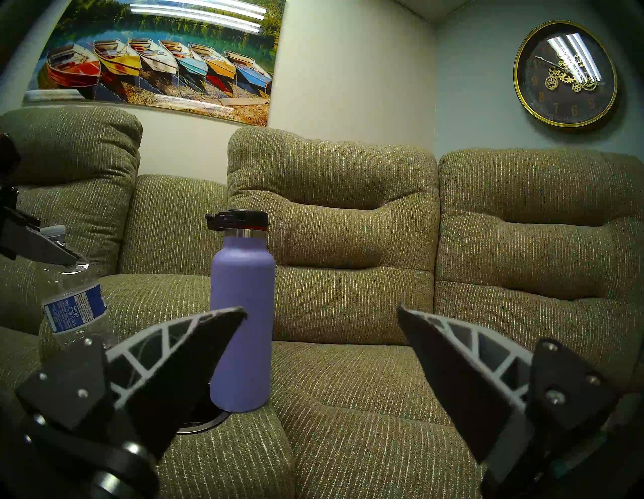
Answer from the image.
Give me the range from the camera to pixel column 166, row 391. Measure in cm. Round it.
Somewhere near 6 cm.

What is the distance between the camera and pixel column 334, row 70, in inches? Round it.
Approximately 51 in.

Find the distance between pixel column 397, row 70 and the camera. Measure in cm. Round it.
It's roughly 147 cm from the lens.

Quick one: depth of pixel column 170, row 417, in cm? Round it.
6 cm from the camera.

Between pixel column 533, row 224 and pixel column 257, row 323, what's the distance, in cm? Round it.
79 cm

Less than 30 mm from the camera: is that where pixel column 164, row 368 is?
no

